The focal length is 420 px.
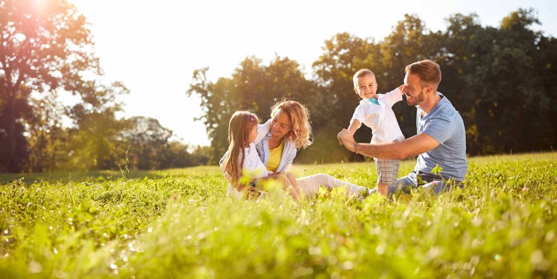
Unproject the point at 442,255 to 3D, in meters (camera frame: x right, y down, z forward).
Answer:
(0.88, 0.62, 2.27)

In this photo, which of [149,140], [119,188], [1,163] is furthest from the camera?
[149,140]

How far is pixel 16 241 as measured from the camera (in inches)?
144

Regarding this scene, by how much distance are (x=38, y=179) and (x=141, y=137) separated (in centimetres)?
5821

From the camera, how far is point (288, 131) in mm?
6801

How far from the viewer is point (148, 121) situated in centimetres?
7188

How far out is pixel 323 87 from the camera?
3712 cm

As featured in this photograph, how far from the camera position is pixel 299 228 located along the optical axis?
316 centimetres

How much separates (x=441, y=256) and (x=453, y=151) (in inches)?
156

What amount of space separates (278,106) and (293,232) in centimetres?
415

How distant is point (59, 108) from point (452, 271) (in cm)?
3549

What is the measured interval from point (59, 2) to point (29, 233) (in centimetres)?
3116

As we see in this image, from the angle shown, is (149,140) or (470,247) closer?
(470,247)

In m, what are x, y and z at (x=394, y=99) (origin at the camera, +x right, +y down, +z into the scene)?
(2.01, -0.69, 7.30)

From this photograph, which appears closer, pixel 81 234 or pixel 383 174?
pixel 81 234

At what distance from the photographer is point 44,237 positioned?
2346 mm

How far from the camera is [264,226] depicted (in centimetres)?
258

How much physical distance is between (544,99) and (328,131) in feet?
53.4

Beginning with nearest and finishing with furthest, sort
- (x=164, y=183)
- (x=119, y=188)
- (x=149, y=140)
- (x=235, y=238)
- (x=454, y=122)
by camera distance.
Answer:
(x=235, y=238)
(x=454, y=122)
(x=119, y=188)
(x=164, y=183)
(x=149, y=140)

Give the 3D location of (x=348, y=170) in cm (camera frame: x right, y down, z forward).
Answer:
(189, 83, 1138)

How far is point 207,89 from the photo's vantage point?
124ft

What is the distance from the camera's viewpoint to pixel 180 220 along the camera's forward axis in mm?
3012

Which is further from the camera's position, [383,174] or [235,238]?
[383,174]
